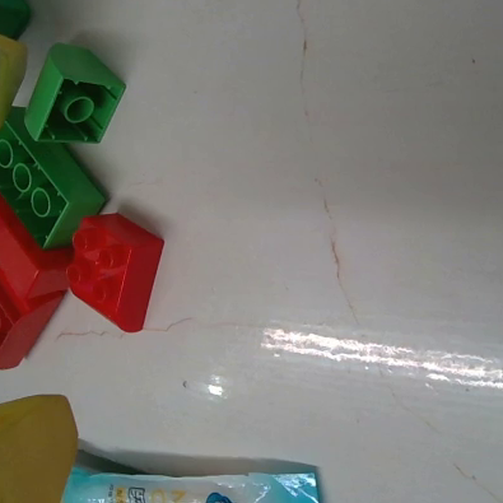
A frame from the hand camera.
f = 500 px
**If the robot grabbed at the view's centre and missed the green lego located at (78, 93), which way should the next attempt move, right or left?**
left

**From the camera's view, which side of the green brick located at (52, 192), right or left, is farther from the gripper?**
left

